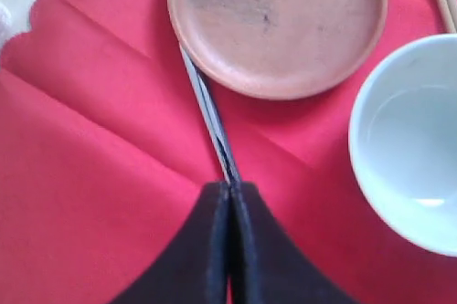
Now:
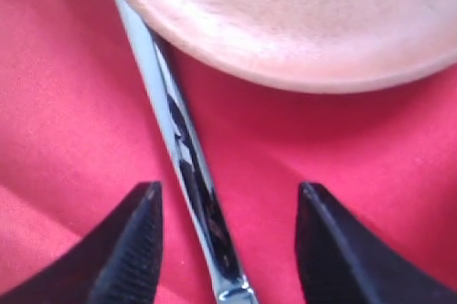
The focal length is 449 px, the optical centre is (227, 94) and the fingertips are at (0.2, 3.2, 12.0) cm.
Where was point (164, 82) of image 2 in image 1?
[204, 96]
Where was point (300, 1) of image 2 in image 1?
[267, 60]
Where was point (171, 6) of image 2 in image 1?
[211, 63]
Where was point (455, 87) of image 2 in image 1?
[336, 97]
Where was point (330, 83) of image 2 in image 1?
[280, 95]
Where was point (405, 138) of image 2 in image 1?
[315, 121]
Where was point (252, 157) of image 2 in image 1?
[246, 130]
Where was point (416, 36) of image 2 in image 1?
[317, 75]
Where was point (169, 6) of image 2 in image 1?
[210, 63]
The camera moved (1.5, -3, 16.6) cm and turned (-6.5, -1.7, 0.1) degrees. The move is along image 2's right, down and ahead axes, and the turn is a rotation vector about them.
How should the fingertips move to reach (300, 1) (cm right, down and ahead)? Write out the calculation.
Match in image 1: (267, 60)
Lens distortion: small, but the shift is too small to rely on once the turn is undone
Depth ≈ 13.7 cm
Right of the camera = (x - centre x) * depth / focal length = (300 - 227) * 13.7 / 449 = 2.2 cm
Down from the camera = (y - centre y) * depth / focal length = (1 - 94) * 13.7 / 449 = -2.8 cm
From the fingertips = (right, down, depth) - fingertips = (2.2, -2.8, 13.7) - (0.2, 3.2, 12.0) = (2.0, -6.0, 1.7) cm
Would the fingertips close on that exact spot? no
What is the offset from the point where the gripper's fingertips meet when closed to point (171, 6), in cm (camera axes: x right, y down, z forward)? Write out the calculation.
Match in image 1: (211, 63)
Lens distortion: small
With the camera's turn undone = (211, 63) rotated by (6.5, 1.7, -0.1) degrees = (224, 11)
Shift in x = 224 - 171 = 53 px
Pixels from centre = 224 - 227 = -3 px
Depth = (focal length * move right - pixels from centre * move ahead) / shift = (449 * 1.5 - (-3) * 16.6) / 53 = (673.5 - (-49.8)) / 53 = 723.3 / 53 = 13.6 cm
Right of the camera = (x - centre x) * depth / focal length = (171 - 227) * 13.6 / 449 = -1.7 cm
Down from the camera = (y - centre y) * depth / focal length = (6 - 94) * 13.6 / 449 = -2.7 cm
From the fingertips = (right, down, depth) - fingertips = (-1.7, -2.7, 13.6) - (0.2, 3.2, 12.0) = (-1.9, -5.9, 1.6) cm
Would the fingertips close on that exact spot? no
